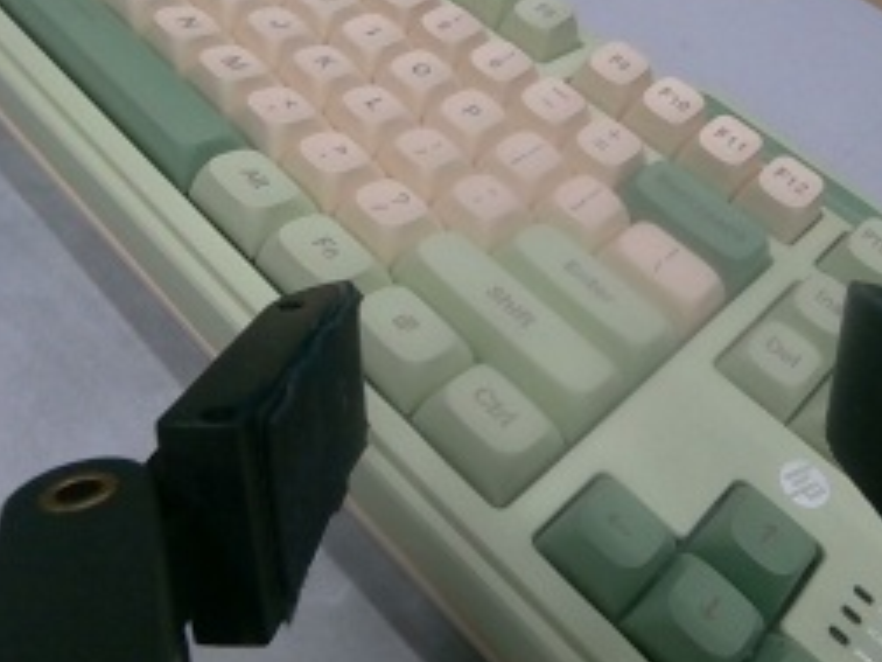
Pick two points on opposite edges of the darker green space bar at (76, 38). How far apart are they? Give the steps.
Physical size ≈ 1.7 cm
Edge pixels: (56, 58), (106, 9)
Size in pixels = √((106 − 56)² + (58 − 9)²) = 70 px
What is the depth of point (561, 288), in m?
0.156
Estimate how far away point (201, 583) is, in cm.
6.9
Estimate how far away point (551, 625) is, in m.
0.121
